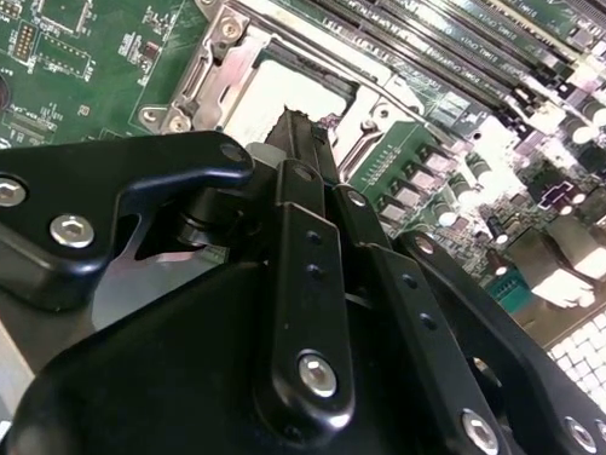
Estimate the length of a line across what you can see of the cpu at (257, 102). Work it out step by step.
Actual size ≈ 3.9 cm
Edges: (223, 115), (316, 82)
Apparent size = √((316 − 223)² + (115 − 82)²) = 99 px
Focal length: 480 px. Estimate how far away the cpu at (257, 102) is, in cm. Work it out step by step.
Distance from the camera = focal length × actual size / apparent size = 480 × 3.9 / 99 = 18.9 cm
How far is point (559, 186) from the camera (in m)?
0.20
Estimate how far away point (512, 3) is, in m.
0.17
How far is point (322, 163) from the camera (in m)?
0.14
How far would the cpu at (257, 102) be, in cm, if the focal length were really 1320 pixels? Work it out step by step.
Distance from the camera = focal length × actual size / apparent size = 1320 × 3.9 / 99 = 52.0 cm
